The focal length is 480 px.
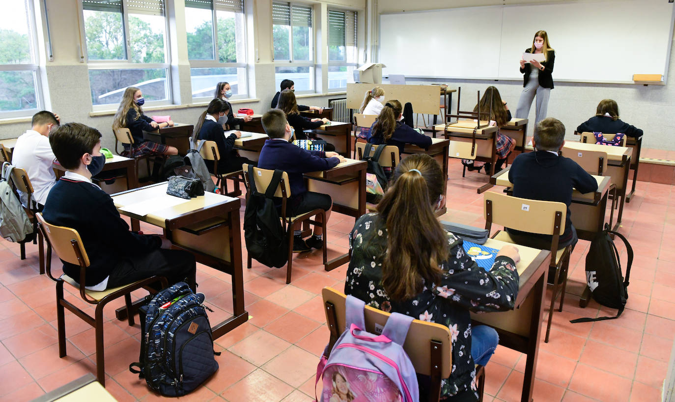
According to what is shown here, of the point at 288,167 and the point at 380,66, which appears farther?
the point at 380,66

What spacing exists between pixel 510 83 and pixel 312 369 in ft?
24.4

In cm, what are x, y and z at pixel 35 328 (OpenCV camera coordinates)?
(-170, 72, 270)

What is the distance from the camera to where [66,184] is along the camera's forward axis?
6.88 feet

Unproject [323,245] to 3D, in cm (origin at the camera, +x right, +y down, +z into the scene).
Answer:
(-11, 33, 362)

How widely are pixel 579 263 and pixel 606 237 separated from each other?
0.79m

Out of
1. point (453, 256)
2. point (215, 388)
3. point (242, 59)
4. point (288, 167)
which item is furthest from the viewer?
point (242, 59)

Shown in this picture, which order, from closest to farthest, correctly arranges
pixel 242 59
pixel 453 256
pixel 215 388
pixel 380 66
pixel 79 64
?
pixel 453 256 → pixel 215 388 → pixel 79 64 → pixel 242 59 → pixel 380 66

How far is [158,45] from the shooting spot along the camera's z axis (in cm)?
639

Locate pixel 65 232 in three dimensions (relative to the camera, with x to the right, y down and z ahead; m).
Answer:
(-1.13, 0.13, 1.99)

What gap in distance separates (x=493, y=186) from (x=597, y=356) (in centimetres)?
347

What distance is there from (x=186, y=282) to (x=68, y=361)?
69 centimetres

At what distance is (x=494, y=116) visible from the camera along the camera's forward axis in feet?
18.6

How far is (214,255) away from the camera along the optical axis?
9.00 feet

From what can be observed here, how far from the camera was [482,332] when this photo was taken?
1.72m

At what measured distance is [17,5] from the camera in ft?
16.6

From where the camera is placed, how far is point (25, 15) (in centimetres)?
512

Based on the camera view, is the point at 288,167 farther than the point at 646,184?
No

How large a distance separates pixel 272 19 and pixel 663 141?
629 centimetres

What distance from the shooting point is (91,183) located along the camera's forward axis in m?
2.14

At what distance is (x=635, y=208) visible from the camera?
4.93m

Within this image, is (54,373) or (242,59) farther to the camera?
(242,59)

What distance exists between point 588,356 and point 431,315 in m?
1.49
